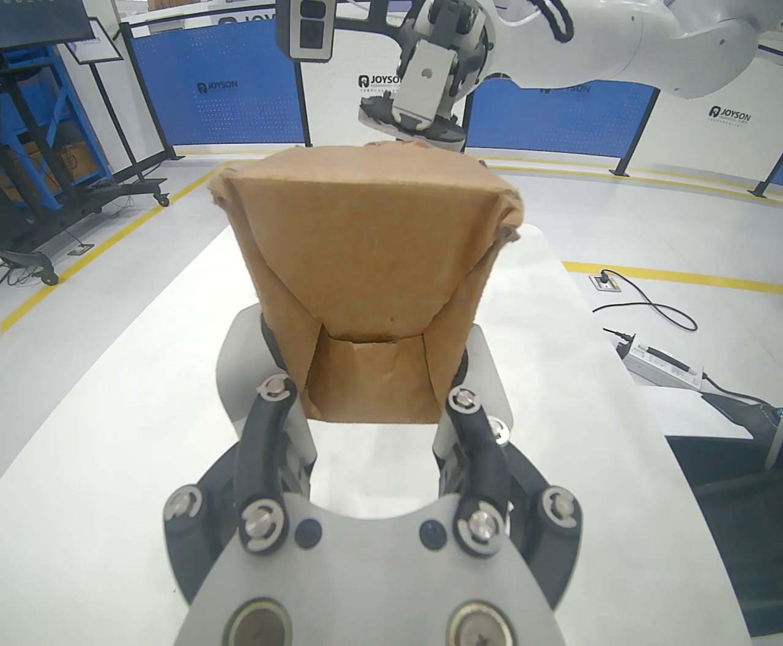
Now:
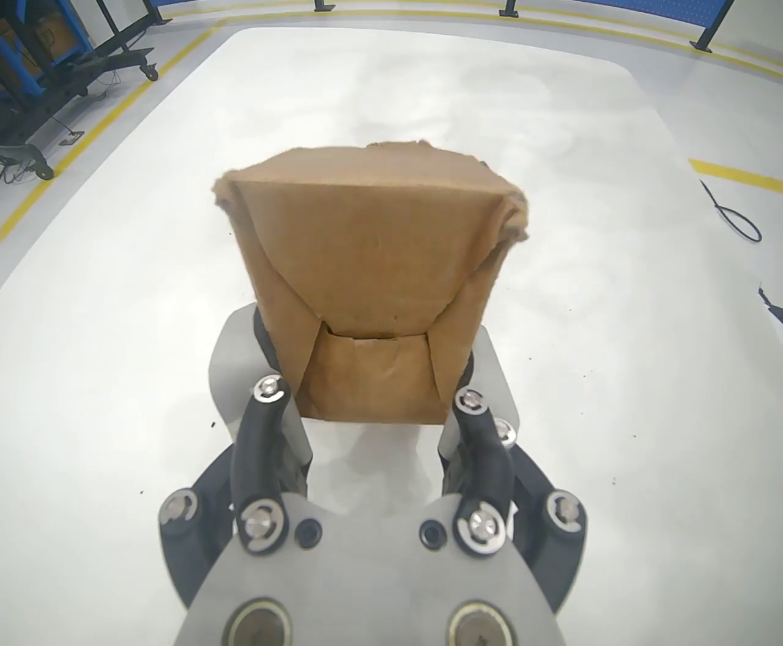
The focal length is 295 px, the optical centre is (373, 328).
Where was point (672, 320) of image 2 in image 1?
[571, 429]
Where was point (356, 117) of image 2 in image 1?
hidden
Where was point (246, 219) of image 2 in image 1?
on the gripper
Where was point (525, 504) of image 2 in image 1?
on the gripper
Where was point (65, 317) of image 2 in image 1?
[110, 440]
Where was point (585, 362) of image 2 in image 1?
hidden
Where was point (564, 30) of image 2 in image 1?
[504, 172]
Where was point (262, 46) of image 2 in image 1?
hidden
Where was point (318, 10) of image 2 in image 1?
hidden
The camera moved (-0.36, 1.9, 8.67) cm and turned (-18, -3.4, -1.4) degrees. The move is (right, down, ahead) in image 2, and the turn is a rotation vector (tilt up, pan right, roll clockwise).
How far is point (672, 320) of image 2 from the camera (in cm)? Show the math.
Match in image 1: (571, 429)
Lens distortion: too large to triangulate
Estimated depth ≈ 19.1 cm
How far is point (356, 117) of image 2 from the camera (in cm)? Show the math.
Match in image 1: hidden, so can't triangulate
Estimated depth ≈ 30.2 cm
